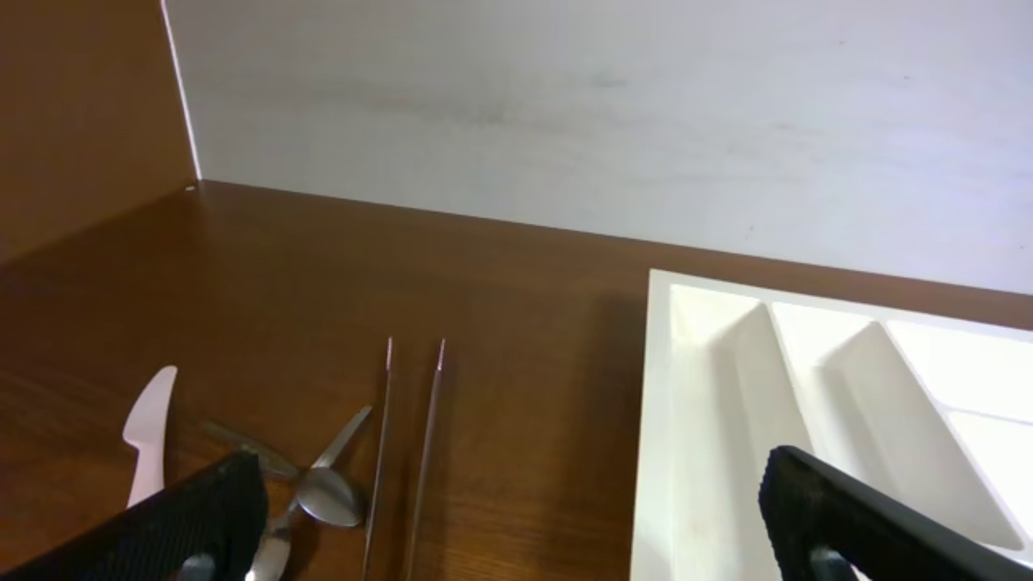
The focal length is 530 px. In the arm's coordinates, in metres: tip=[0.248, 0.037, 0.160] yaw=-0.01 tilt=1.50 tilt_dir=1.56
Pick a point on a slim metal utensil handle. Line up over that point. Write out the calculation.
Slim metal utensil handle: at (328, 457)
Where the gripper would land: below the picture
Offset right in the picture ≈ -0.099 m
Offset up in the picture ≈ 0.152 m
Picture right, in the arm's axes = (cos(yaw), sin(yaw)) = (cos(-0.01), sin(-0.01)) = (1.000, -0.010)
Picture up, in the arm's axes = (-sin(yaw), cos(yaw)) = (0.010, 1.000)
Move = offset right · picture right + offset up · picture up = -0.099 · (1.000, -0.010) + 0.152 · (0.010, 1.000) = (-0.097, 0.153) m
Goal = tip + move = (0.248, 0.037) + (-0.097, 0.153) = (0.151, 0.190) m
Distance to move = √((-0.097)² + 0.153²) = 0.181 m
Lined up before the move (within 0.02 m)? 0.181 ≥ 0.02, so no
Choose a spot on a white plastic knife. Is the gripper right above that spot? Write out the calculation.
White plastic knife: at (146, 422)
Where the gripper would land: below the picture
Offset right in the picture ≈ -0.217 m
Offset up in the picture ≈ 0.171 m
Picture right, in the arm's axes = (cos(yaw), sin(yaw)) = (cos(-0.01), sin(-0.01)) = (1.000, -0.010)
Picture up, in the arm's axes = (-sin(yaw), cos(yaw)) = (0.010, 1.000)
Move = offset right · picture right + offset up · picture up = -0.217 · (1.000, -0.010) + 0.171 · (0.010, 1.000) = (-0.215, 0.173) m
Goal = tip + move = (0.248, 0.037) + (-0.215, 0.173) = (0.033, 0.210) m
Distance to move = √((-0.215)² + 0.173²) = 0.276 m
Lined up (within 0.02 m)? 0.276 ≥ 0.02, so no
